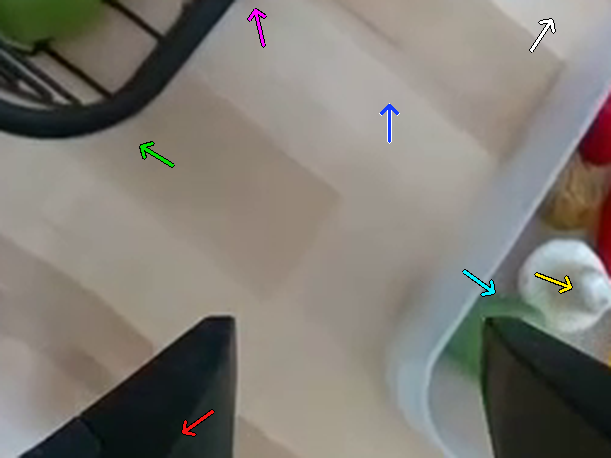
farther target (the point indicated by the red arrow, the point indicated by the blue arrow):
The point indicated by the blue arrow
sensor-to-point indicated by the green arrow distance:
249 mm
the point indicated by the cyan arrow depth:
261 mm
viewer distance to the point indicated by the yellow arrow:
249 mm
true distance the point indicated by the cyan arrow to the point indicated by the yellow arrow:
25 mm
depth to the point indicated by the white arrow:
280 mm
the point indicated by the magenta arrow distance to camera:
260 mm
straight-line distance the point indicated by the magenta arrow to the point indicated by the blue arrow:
54 mm
